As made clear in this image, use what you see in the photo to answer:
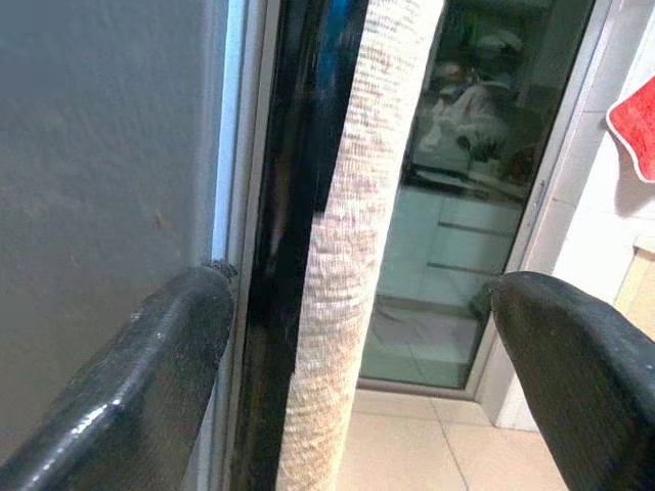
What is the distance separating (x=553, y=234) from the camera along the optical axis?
3.473 ft

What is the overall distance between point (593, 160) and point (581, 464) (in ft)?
3.59

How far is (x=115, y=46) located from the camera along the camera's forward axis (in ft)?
0.27

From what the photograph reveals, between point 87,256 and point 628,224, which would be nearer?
point 87,256

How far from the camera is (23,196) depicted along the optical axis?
9.2 centimetres

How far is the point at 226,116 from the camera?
3.44 inches

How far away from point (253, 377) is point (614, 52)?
45.60 inches

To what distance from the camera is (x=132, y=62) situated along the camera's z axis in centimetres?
8.4

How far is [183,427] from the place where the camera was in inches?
2.89

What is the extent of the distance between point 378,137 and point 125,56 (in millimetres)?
54

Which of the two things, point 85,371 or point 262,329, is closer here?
point 85,371

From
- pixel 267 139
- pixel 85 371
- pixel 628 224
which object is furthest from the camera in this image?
pixel 628 224

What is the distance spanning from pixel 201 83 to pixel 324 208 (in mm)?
36

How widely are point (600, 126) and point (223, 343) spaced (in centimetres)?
112.0

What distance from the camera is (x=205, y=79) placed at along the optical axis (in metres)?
0.09

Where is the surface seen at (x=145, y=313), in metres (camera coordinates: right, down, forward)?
(-0.032, 0.011, 0.072)

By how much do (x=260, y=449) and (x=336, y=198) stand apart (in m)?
0.07

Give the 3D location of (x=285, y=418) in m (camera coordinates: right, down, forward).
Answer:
(-0.012, 0.044, 0.109)

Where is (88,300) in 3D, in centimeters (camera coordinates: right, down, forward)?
(-6.0, 1.3, 10.4)

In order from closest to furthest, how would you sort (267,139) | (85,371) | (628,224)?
(85,371), (267,139), (628,224)

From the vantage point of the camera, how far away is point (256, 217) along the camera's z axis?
92mm

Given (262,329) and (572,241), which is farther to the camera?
(572,241)

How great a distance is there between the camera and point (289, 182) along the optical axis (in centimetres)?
8.8
